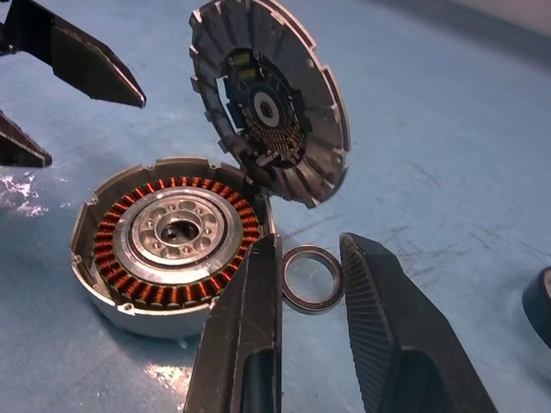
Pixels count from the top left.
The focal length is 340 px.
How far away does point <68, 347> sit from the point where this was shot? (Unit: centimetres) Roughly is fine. 14 centimetres
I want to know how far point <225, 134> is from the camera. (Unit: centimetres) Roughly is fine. 17 centimetres
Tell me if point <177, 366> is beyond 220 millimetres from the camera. no
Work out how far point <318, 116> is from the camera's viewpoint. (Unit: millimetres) 115 millimetres
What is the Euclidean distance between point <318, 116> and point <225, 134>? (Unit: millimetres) 67 millimetres
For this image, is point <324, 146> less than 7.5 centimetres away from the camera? no
